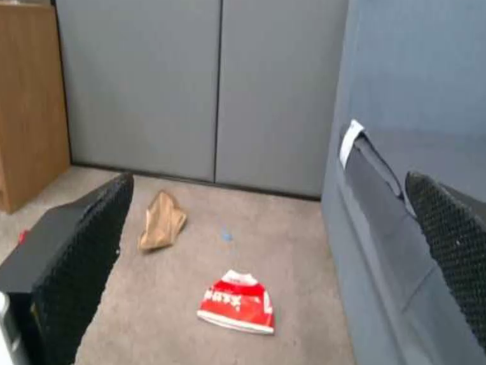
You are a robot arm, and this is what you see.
Would you mind estimating how wide the tan paper bag located at x=162, y=220 is, in mm? Roughly is fine. Around 111 millimeters across.
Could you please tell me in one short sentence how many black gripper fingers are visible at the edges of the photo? There are two black gripper fingers.
Report the longest visible dimension of the tan paper bag located at x=162, y=220. Use mm. Roughly is fine. It's 180 millimeters long.
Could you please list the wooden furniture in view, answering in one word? Cabinet
Give me the depth of the red-and-white packet located at x=236, y=301. Use mm. Roughly is fine. It's roughly 716 millimeters from the lens.
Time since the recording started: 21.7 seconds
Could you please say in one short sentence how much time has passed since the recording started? 21.7 seconds have passed since the recording started.
How far are the red-and-white packet located at x=236, y=301 and the tan paper bag located at x=162, y=220 from each other, in mm? Roughly is fine. My estimate is 339 millimeters.
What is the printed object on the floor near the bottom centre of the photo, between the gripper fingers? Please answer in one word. Packet
